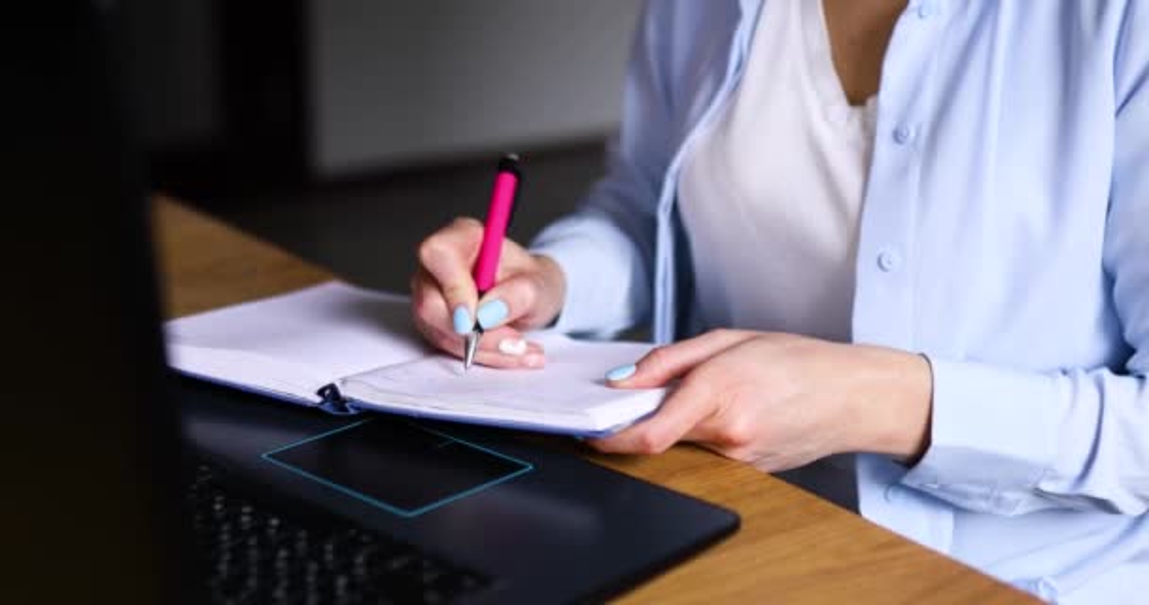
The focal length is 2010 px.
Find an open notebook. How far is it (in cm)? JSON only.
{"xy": [399, 365], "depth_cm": 115.2}
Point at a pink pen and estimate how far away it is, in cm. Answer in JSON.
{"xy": [494, 239], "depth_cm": 121.9}
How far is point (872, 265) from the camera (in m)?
1.21
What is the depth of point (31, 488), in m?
0.73
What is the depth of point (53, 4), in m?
0.68
